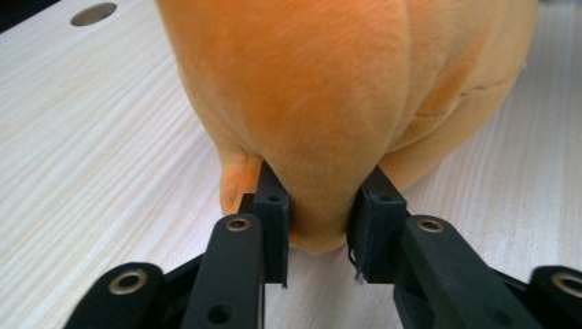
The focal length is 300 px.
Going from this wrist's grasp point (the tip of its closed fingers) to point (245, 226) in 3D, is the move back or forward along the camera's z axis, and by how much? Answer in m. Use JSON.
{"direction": "back", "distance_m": 0.043}

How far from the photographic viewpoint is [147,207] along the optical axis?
15.3cm

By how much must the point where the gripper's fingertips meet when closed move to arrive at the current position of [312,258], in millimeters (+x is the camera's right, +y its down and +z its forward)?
(-1, 32, 12)

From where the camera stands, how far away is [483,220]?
12.4 cm

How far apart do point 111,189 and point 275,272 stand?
12.8 centimetres

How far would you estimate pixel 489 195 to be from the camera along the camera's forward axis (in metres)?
0.13

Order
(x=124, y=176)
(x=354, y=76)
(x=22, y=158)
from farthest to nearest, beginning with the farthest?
(x=22, y=158) > (x=124, y=176) > (x=354, y=76)

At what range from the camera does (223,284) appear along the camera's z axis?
5.3cm

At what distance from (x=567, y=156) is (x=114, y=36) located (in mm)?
344

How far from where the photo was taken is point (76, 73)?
24.5 centimetres

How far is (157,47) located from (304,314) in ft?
0.79

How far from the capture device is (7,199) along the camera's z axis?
0.17 meters

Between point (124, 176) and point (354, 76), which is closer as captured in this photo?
point (354, 76)

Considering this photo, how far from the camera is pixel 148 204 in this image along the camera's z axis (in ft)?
0.51

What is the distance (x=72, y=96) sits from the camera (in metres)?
0.22

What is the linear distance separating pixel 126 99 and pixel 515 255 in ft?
0.79

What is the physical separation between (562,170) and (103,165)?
23.7 cm

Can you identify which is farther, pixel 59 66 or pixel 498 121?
pixel 59 66

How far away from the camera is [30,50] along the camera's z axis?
0.930 feet

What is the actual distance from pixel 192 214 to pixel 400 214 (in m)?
0.11

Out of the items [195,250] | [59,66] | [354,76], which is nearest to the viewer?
[354,76]

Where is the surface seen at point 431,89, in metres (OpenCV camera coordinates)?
(0.037, -0.020, 0.077)

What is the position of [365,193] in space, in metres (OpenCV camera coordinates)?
(0.020, 0.008, 0.079)

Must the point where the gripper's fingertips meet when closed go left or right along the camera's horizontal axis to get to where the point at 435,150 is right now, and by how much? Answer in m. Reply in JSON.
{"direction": "right", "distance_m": 0.040}

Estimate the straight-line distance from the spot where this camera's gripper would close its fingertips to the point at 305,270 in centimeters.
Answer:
3.8

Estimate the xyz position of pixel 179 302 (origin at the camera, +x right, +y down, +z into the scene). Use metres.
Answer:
(-0.023, 0.029, 0.062)
